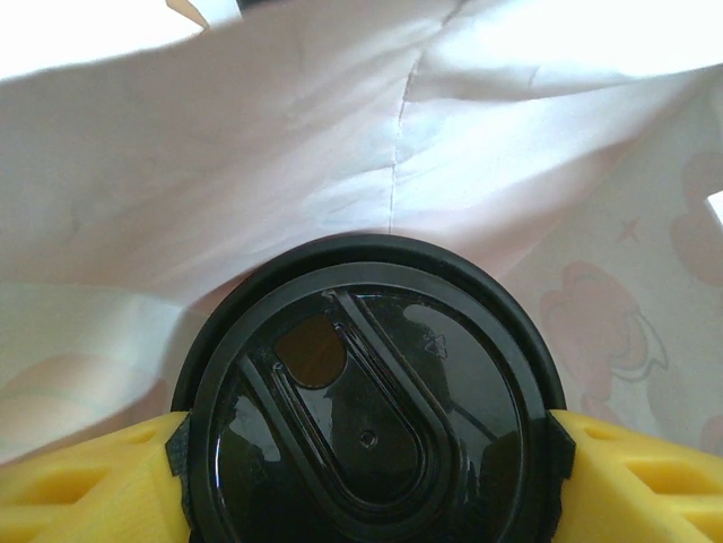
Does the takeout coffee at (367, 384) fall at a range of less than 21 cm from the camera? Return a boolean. True
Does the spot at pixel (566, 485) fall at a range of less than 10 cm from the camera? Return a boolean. True
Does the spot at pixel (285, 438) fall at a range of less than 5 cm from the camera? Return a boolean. False
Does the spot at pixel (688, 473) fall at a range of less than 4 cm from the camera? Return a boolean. False
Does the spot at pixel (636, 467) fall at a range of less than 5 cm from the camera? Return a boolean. False
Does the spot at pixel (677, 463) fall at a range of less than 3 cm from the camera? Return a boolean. False
